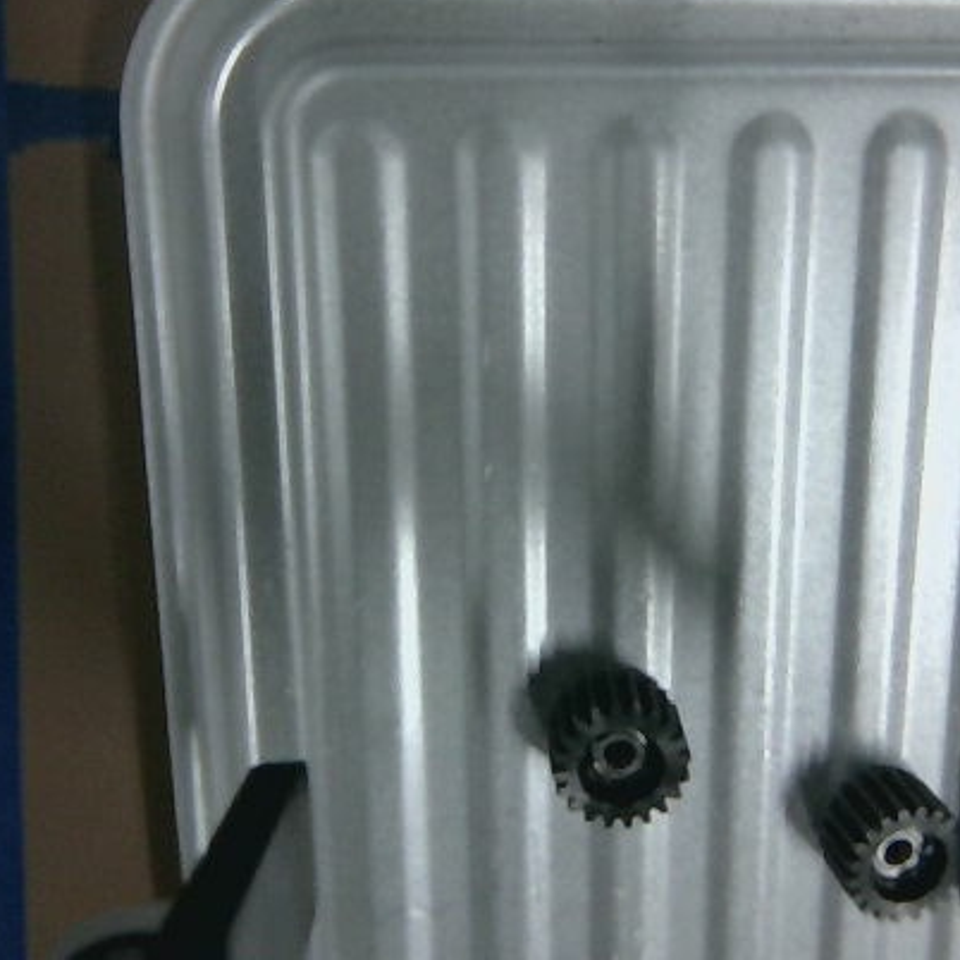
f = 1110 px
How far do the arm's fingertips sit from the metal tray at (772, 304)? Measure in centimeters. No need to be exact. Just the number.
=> 8
